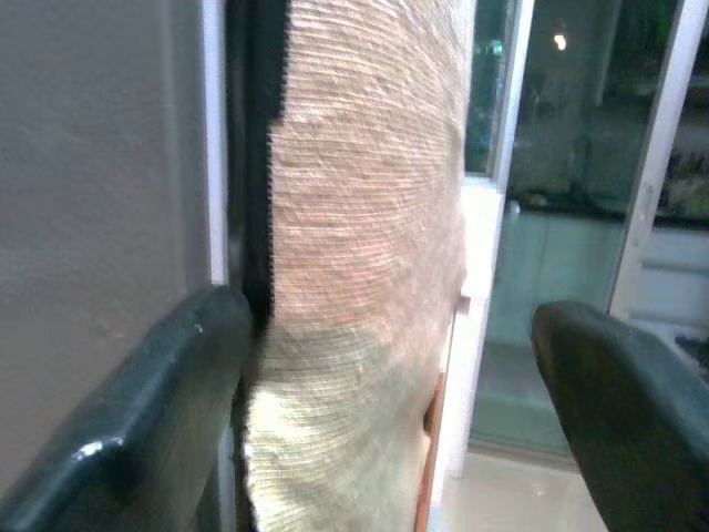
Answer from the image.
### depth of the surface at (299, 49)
Approx. 9.0cm

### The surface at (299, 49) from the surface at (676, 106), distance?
Approx. 122.6cm

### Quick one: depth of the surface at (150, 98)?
Approx. 9.5cm

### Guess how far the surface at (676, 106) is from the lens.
Approx. 101.7cm

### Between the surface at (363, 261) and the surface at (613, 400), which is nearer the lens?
The surface at (613, 400)

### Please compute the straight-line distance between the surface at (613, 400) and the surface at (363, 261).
Approx. 6.0cm

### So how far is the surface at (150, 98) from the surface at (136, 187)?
Approx. 2.0cm

